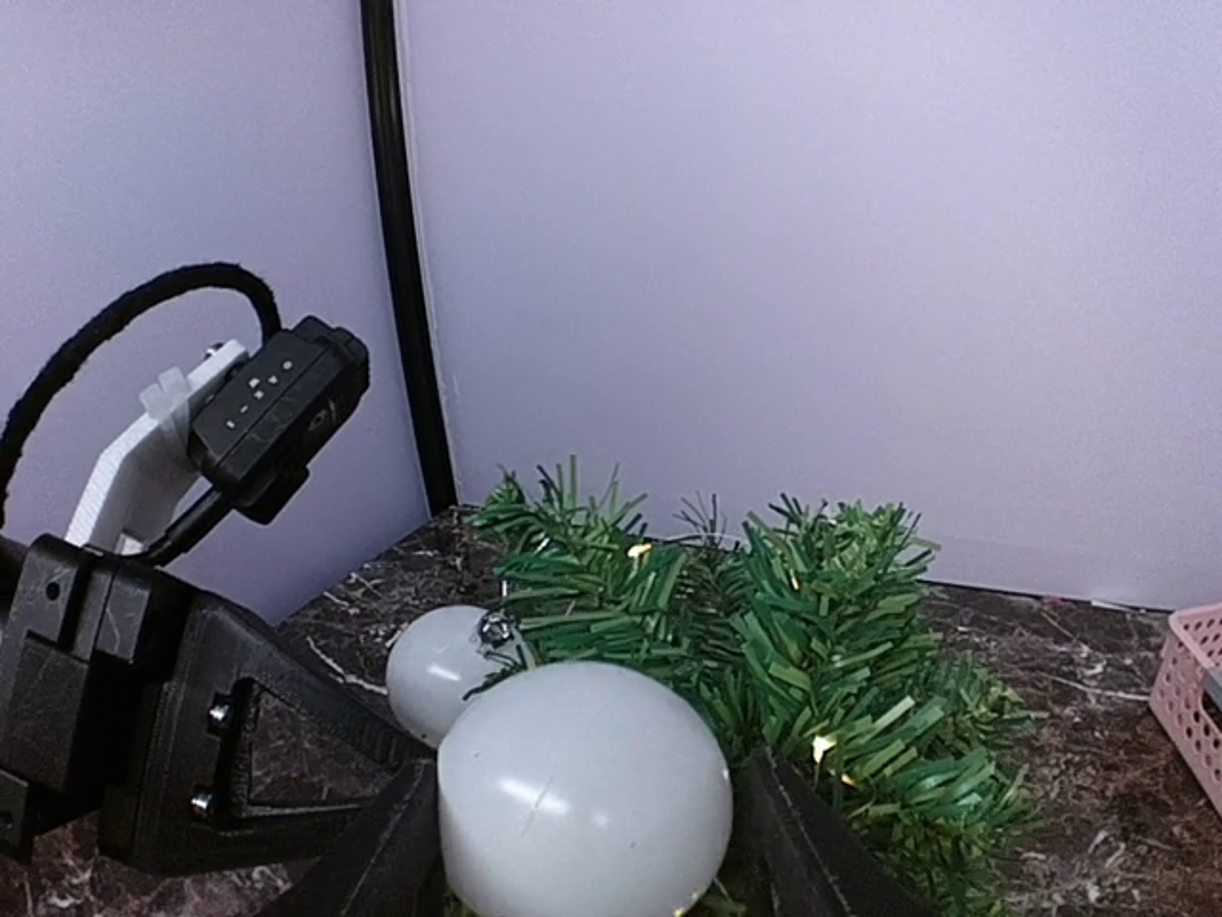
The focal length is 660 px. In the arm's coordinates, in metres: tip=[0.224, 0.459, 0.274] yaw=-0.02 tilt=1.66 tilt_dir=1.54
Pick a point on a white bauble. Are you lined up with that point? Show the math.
White bauble: pixel (583, 780)
Where the gripper would land if it went straight down: (596, 792)
Error right in the image ≈ -0.001 m
Error up in the image ≈ -0.012 m
Image right, in the arm's axes = (cos(yaw), sin(yaw)) = (cos(-0.02), sin(-0.02)) = (1.000, -0.020)
Image up, in the arm's axes = (-sin(yaw), cos(yaw)) = (0.020, 1.000)
Move = error right × image right + error up × image up = -0.001 × (1.000, -0.020) + (-0.012) × (0.020, 1.000) = (-0.001, -0.012) m
Target = tip + move = (0.224, 0.459) + (-0.001, -0.012) = (0.223, 0.447) m
Distance to move = √((-0.001)² + (-0.012)²) = 0.012 m
Lined up (within 0.02 m)? 0.012 < 0.02, so yes
